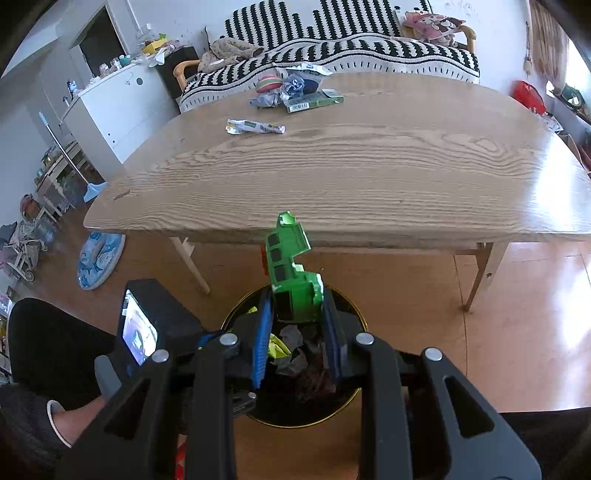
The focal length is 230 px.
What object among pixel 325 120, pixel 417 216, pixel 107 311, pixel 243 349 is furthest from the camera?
pixel 107 311

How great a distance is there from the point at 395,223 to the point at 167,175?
360 millimetres

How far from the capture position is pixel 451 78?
0.384m

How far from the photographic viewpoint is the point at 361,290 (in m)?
0.603

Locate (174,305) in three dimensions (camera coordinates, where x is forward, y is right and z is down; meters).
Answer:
(0.139, -0.086, 0.045)

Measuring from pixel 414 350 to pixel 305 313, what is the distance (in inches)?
20.33

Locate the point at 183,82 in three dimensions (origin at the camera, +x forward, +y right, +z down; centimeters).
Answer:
(99.1, -69.0, -97.2)

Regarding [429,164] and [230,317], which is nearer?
[429,164]

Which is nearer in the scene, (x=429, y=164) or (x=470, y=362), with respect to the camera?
(x=429, y=164)

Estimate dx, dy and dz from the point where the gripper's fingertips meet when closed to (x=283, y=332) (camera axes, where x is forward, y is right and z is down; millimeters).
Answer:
(385, -33, 181)

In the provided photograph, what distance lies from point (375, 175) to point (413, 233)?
7.6 cm

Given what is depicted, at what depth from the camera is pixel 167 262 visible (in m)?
0.842

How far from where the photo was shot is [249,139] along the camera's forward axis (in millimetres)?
328

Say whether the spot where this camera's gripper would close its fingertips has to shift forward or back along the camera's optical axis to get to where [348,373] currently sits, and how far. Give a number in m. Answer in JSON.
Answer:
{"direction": "back", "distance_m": 0.066}

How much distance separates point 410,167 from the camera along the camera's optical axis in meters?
0.208

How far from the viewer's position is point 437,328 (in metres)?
0.481

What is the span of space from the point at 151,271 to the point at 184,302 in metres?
0.292

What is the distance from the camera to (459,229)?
0.509 feet

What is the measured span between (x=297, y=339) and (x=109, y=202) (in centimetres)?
54.6

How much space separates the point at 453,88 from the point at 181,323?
2.087 ft

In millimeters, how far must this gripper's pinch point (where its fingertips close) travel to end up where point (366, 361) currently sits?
66

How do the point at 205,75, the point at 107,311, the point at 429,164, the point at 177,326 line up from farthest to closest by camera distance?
the point at 205,75 > the point at 107,311 > the point at 429,164 > the point at 177,326

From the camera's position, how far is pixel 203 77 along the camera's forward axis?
0.978 meters

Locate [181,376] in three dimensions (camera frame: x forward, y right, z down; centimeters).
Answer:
(6.1, -4.0, 4.6)

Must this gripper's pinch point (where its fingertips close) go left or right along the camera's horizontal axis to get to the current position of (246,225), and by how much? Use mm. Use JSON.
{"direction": "left", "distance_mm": 49}

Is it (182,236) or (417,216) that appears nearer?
(417,216)

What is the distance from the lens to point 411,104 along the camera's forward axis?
0.300 metres
